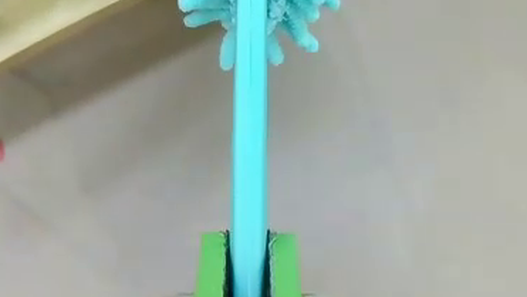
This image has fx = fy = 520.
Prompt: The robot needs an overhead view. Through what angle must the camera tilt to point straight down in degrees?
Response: 14 deg

